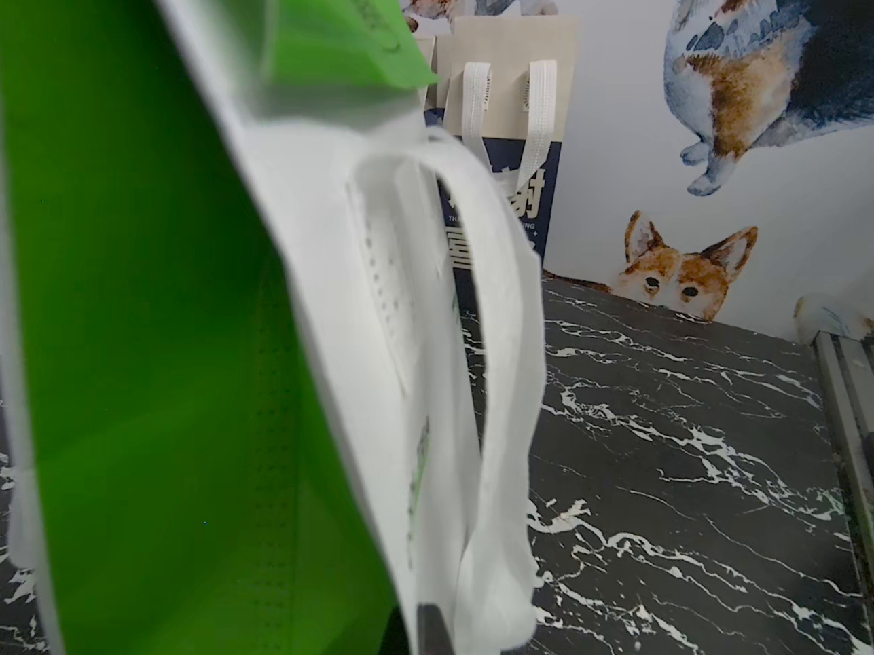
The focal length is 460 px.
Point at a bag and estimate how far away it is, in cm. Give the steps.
Location: (507, 59)
Opposite edges: (443, 121), (563, 138)
Size in pixels = √((563 − 443)² + (138 − 121)²) = 121 px
True size ≈ 12.0 cm
Depth = focal length × true size / size in pixels = 460 × 12.0 / 121 = 45.6 cm
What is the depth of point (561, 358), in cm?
48.7
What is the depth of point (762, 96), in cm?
49.9
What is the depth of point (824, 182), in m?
0.50
